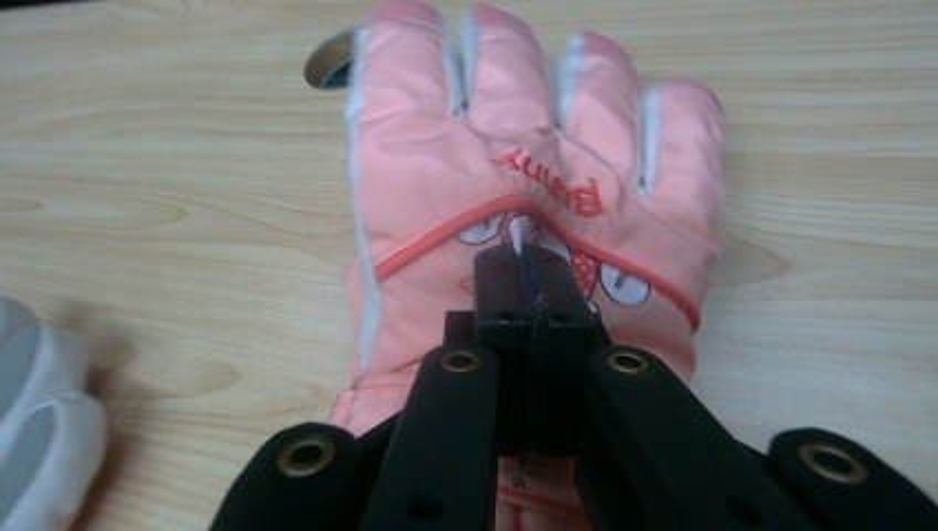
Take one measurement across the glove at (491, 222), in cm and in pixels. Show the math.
Physical size ~ 8.9 cm
Edges: (358, 216), (711, 234)
Size in the image = sqrt((711 - 358)**2 + (234 - 216)**2) = 353 px
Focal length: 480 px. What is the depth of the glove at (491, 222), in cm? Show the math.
Depth = focal length * physical size / size in the image = 480 * 8.9 / 353 = 12.1 cm
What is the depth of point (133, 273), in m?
0.201
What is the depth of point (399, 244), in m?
0.117
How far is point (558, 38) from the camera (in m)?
0.212
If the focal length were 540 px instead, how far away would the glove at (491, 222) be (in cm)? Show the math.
Depth = focal length * physical size / size in the image = 540 * 8.9 / 353 = 13.6 cm
